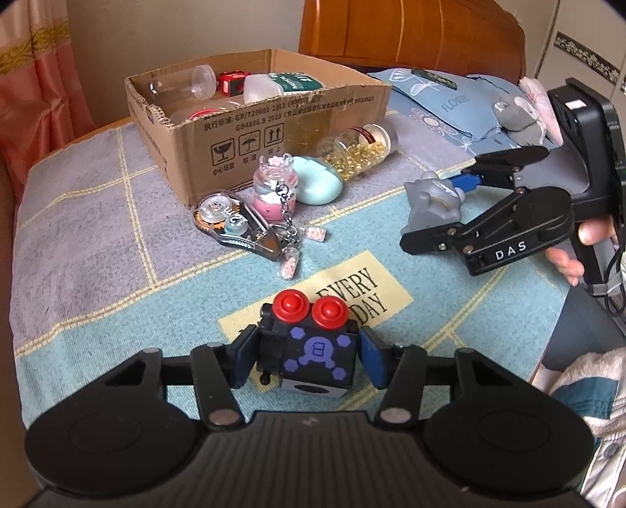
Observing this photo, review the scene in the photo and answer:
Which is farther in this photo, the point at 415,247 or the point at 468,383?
the point at 415,247

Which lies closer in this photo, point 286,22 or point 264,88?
point 264,88

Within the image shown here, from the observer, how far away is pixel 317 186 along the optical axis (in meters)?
0.231

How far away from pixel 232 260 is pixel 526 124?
3.283 feet

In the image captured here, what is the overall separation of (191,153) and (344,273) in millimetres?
138

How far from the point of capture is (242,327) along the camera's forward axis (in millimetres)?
167

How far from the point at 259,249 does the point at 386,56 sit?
101.2cm

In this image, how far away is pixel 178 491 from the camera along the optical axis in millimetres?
36

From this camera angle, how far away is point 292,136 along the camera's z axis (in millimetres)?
241

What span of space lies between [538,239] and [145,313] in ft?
0.812

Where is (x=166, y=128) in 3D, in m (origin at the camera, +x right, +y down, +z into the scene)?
(-0.095, -0.090, 0.163)

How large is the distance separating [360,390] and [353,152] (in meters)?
0.202

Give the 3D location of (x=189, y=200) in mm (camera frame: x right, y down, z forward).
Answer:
(-95, -49, 211)

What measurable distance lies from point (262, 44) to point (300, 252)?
93.3 centimetres

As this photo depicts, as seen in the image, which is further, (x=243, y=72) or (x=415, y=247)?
(x=243, y=72)

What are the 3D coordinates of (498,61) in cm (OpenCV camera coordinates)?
(108.2, -115.5, 110.5)

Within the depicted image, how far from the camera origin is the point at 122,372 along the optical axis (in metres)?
0.071

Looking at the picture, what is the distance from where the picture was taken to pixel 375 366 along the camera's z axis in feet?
0.366

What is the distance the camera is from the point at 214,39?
676 millimetres

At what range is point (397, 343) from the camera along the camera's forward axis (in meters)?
0.171

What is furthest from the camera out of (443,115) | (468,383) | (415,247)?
(443,115)

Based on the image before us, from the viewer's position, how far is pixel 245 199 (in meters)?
0.236

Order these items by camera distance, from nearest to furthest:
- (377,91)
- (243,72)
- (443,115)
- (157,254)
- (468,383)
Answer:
(468,383), (157,254), (377,91), (243,72), (443,115)
